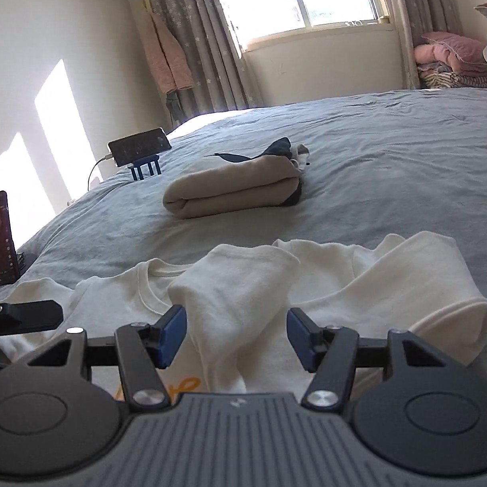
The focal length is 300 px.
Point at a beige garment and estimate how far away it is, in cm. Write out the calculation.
Position in the image: (214, 185)
Edge pixels: (228, 162), (235, 210)
Apparent size = sqrt((235 - 228)^2 + (210 - 162)^2) = 49 px
Real size: about 6.4 cm
Depth = focal length * real size / apparent size = 300 * 6.4 / 49 = 39.2 cm
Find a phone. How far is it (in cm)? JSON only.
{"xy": [128, 149], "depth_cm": 70.4}
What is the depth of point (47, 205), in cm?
122.7
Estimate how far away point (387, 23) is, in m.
1.66
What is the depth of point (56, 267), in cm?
38.1
